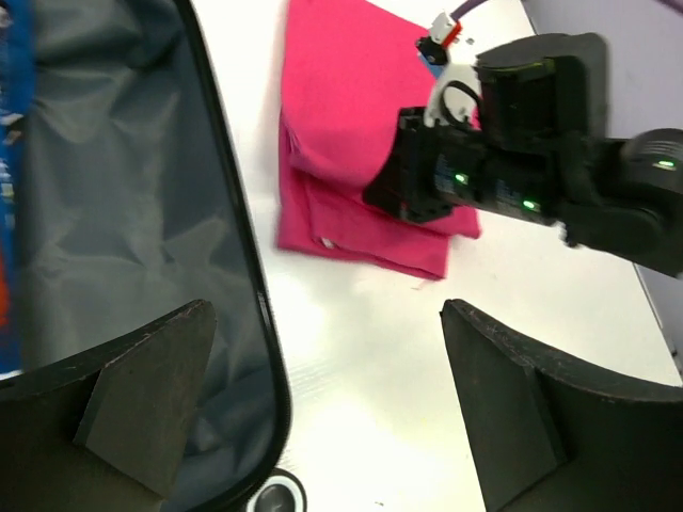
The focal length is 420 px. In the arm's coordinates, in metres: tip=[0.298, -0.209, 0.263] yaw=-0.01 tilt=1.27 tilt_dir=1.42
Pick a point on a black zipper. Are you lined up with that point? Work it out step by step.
Black zipper: pixel (231, 496)
Going straight down, the gripper lands at: (240, 361)
Error right in the picture ≈ -0.005 m
Error up in the picture ≈ -0.082 m
Picture right, in the arm's axes = (cos(yaw), sin(yaw)) = (cos(-0.01), sin(-0.01)) = (1.000, -0.010)
Picture up, in the arm's axes = (-sin(yaw), cos(yaw)) = (0.010, 1.000)
Move = error right × picture right + error up × picture up = -0.005 × (1.000, -0.010) + (-0.082) × (0.010, 1.000) = (-0.006, -0.082) m
Target = tip + move = (0.298, -0.209) + (-0.006, -0.082) = (0.292, -0.291) m
Length of the move = √((-0.006)² + (-0.082)²) = 0.082 m
Lined up (within 0.02 m)? 0.082 ≥ 0.02, so no
